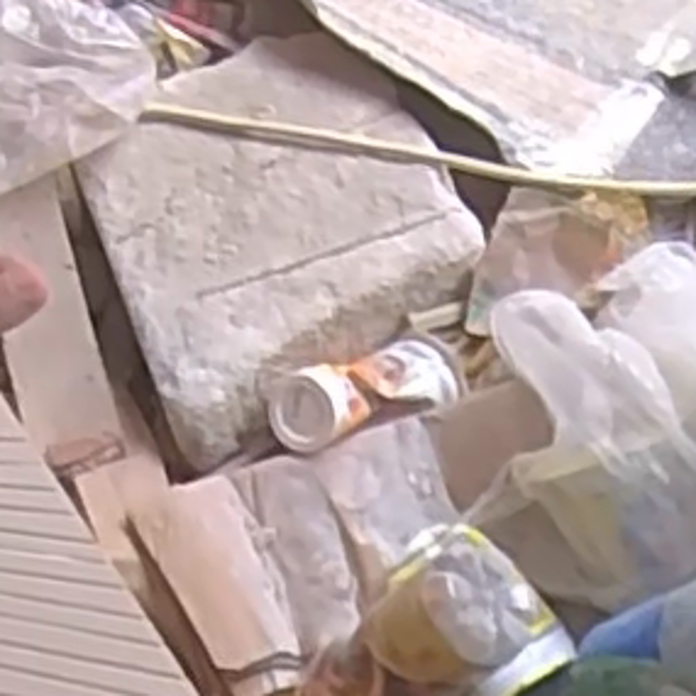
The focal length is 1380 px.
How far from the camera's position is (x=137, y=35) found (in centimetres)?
90.1

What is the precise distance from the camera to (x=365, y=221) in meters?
0.782

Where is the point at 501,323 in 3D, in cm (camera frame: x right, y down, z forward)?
(8.0, -1.4, 73.4)

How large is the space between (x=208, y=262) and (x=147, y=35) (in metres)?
0.219

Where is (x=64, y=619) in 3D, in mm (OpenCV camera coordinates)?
(-132, 126, 649)

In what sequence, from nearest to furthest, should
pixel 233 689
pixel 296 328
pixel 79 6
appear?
pixel 233 689 < pixel 296 328 < pixel 79 6

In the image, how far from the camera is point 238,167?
80.7 cm

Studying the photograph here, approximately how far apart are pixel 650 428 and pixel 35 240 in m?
0.374

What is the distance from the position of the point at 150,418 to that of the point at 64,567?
13.4cm

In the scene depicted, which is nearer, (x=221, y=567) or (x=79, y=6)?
(x=221, y=567)

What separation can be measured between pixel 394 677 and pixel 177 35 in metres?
0.474

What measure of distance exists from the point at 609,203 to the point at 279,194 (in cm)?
18.4

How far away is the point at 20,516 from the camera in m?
0.677

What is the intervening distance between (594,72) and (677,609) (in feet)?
1.330

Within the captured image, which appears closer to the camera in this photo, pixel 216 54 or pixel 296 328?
pixel 296 328

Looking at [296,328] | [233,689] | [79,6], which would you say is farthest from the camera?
[79,6]

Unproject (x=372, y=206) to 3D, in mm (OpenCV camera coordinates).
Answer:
(14, -81, 787)

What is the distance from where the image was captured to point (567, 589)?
0.694 m

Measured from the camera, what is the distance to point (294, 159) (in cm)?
80.7

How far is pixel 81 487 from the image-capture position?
0.728 m

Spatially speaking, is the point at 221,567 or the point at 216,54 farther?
the point at 216,54

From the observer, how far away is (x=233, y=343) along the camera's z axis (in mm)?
744

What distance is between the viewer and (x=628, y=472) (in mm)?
644
